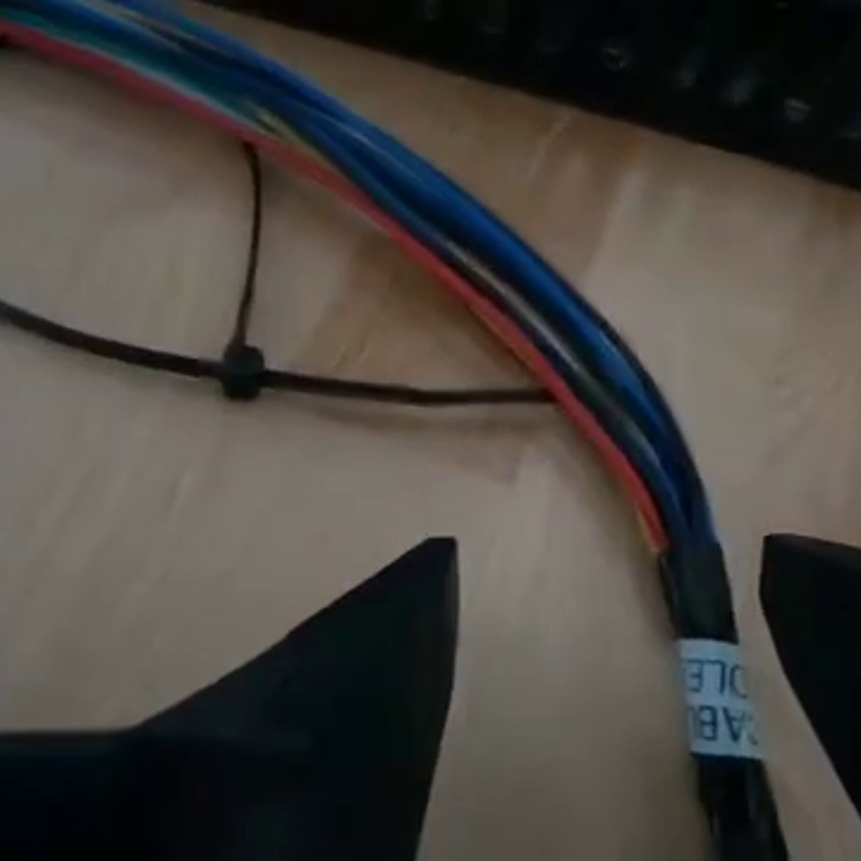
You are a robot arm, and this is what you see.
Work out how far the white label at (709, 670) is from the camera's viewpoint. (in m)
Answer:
0.118 m
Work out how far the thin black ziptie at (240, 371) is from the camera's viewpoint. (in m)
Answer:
0.127 m
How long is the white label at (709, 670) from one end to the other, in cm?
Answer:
1.7 cm
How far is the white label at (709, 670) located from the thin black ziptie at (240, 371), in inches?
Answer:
3.5 in
